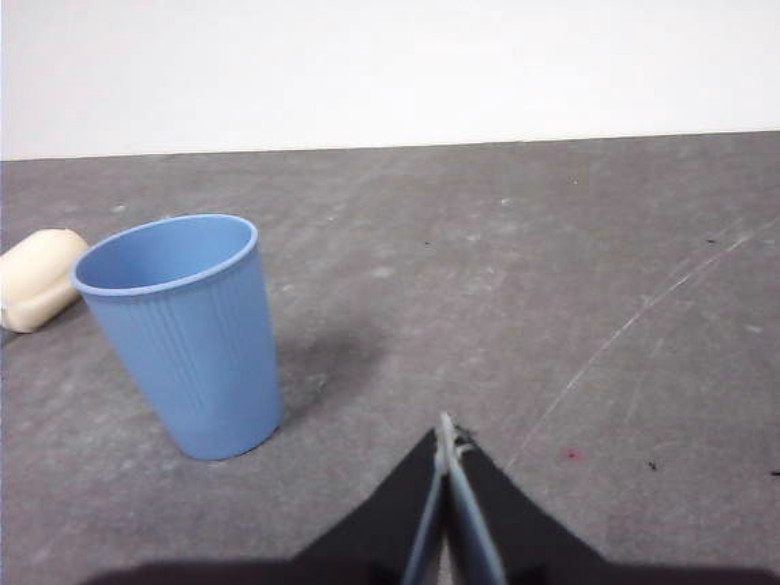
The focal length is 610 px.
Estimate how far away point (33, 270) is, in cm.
43.7
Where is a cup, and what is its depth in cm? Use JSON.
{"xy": [171, 287], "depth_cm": 25.4}
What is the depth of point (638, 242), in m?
0.476
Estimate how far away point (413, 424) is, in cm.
32.5
